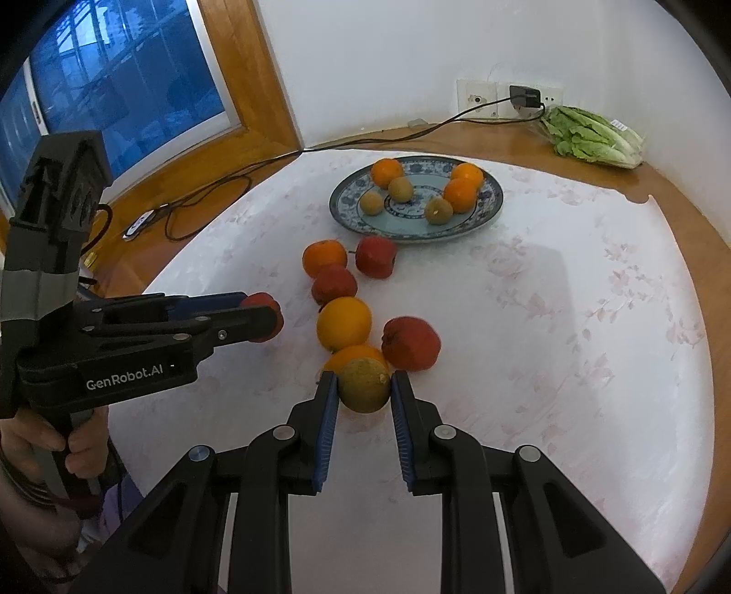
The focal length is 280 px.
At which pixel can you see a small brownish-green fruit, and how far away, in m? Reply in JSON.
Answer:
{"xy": [364, 385], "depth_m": 0.112}

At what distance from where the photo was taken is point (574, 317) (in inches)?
6.37

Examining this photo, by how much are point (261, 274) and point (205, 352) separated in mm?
149

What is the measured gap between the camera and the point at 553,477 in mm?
53

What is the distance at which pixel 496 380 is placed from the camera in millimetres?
152

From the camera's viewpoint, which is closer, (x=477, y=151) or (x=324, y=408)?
(x=324, y=408)

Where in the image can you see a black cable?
(219, 183)

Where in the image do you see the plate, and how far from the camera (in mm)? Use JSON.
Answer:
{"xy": [496, 206], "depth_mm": 228}

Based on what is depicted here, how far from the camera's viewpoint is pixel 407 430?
0.266 feet

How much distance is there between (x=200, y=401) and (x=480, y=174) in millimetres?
322

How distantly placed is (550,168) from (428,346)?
358 millimetres

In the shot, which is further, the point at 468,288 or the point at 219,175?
the point at 219,175

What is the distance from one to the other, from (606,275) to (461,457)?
21.6cm

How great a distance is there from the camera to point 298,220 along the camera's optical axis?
0.299 meters

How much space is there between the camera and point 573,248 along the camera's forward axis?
0.200m

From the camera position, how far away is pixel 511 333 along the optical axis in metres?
0.169

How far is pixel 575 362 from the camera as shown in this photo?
14.3cm

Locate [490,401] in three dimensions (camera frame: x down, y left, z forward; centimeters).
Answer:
(5.4, -7.2, 14.5)

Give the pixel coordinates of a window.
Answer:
(114, 87)

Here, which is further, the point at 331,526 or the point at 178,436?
the point at 178,436

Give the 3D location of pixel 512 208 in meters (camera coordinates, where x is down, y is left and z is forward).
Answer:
(-0.102, -0.151, 0.250)
